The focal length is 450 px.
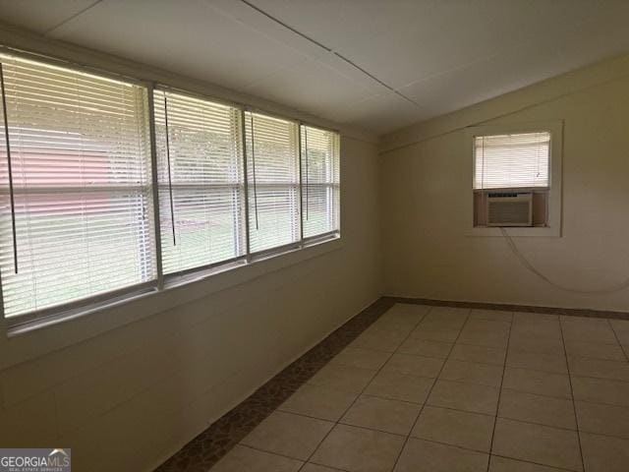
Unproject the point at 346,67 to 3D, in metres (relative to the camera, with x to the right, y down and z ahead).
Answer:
(0.21, -1.10, 2.97)

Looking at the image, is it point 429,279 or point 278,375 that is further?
point 429,279

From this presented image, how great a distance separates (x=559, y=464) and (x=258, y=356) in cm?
192

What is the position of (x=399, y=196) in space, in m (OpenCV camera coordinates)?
(1.06, -0.49, 5.63)

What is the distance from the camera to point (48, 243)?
183 cm

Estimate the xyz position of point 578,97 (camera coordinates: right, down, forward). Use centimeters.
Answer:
(279, -146, 479)

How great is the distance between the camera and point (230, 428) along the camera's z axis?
8.84ft

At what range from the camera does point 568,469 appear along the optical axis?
7.36 feet

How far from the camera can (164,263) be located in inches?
95.2

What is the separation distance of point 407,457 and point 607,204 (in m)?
3.85

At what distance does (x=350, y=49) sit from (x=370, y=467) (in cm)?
232

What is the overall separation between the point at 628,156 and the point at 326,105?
3.30 metres

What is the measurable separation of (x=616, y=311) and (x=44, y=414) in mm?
5293

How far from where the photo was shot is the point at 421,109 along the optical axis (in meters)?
4.66

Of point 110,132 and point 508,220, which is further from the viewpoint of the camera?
point 508,220

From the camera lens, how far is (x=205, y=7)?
185 centimetres

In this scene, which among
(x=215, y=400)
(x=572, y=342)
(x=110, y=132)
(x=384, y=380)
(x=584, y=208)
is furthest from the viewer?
(x=584, y=208)

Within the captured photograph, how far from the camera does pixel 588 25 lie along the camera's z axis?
330 centimetres

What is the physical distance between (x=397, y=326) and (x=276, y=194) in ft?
6.69

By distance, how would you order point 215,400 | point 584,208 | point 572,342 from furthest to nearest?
point 584,208 > point 572,342 > point 215,400

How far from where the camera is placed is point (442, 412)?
2.84 meters

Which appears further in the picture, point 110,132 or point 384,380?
point 384,380

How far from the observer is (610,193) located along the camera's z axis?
188 inches
